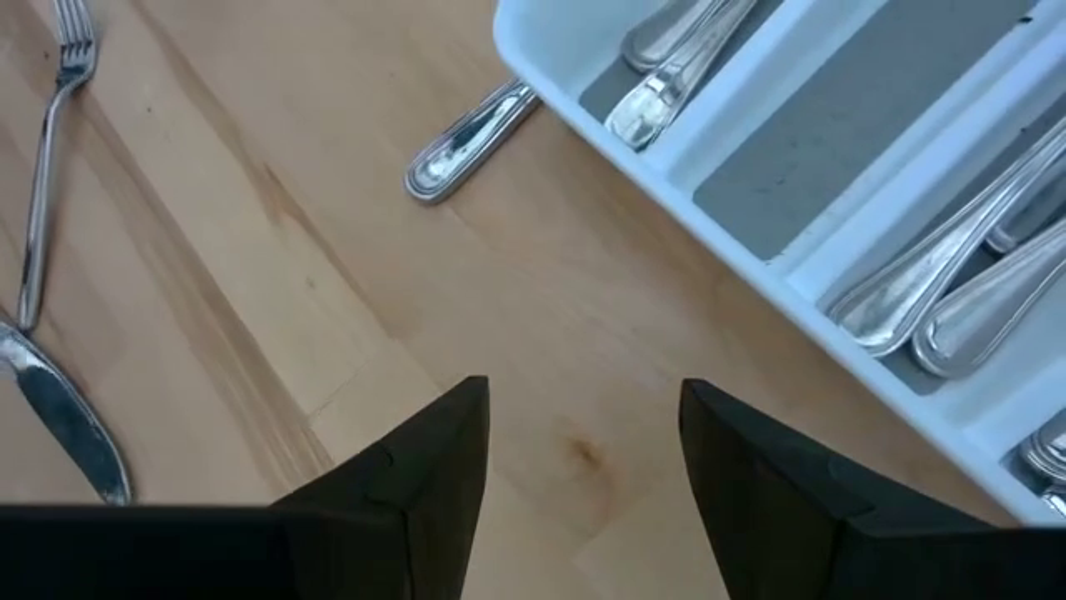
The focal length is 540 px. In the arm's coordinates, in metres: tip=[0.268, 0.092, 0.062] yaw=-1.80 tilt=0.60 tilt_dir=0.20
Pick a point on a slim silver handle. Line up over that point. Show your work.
Slim silver handle: pixel (450, 159)
Spot straight below the gripper: (627, 396)
Error right in the picture ≈ -0.064 m
Error up in the picture ≈ 0.090 m
Picture right, in the arm's axes = (cos(yaw), sin(yaw)) = (cos(-1.80), sin(-1.80)) = (-0.227, -0.974)
Picture up, in the arm's axes = (-sin(yaw), cos(yaw)) = (0.974, -0.227)
Move = error right * picture right + error up * picture up = -0.064 * (-0.227, -0.974) + 0.090 * (0.974, -0.227) = (0.102, 0.042) m
Target = tip + move = (0.268, 0.092) + (0.102, 0.042) = (0.370, 0.134) m
Length of the move = sqrt(0.102^2 + 0.042^2) = 0.110 m
Already lined up (within 0.02 m)? 0.110 >= 0.02, so no
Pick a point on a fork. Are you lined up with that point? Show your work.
Fork: pixel (72, 77)
Spot straight below the gripper: (627, 396)
Error right in the picture ≈ -0.268 m
Error up in the picture ≈ 0.156 m
Picture right, in the arm's axes = (cos(yaw), sin(yaw)) = (cos(-1.80), sin(-1.80)) = (-0.227, -0.974)
Picture up, in the arm's axes = (-sin(yaw), cos(yaw)) = (0.974, -0.227)
Move = error right * picture right + error up * picture up = -0.268 * (-0.227, -0.974) + 0.156 * (0.974, -0.227) = (0.213, 0.226) m
Target = tip + move = (0.268, 0.092) + (0.213, 0.226) = (0.481, 0.318) m
Length of the move = sqrt(0.213^2 + 0.226^2) = 0.311 m
Lined up (within 0.02 m)? 0.311 >= 0.02, so no
